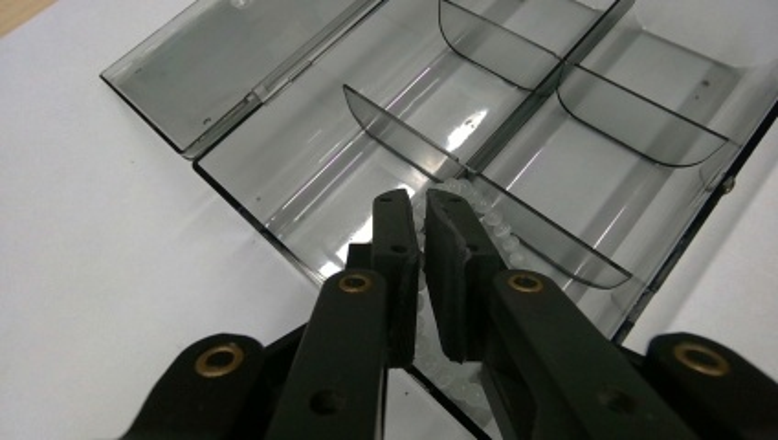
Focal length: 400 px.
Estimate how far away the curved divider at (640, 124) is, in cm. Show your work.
Physical size ≈ 5.7 cm
Endpoints: (559, 85), (707, 158)
Size in the image = sqrt((707 - 559)^2 + (158 - 85)^2) = 165 px
Distance = focal length * physical size / size in the image = 400 * 5.7 / 165 = 13.8 cm
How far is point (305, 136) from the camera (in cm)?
17.5
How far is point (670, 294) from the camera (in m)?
0.134
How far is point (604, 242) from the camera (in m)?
0.143
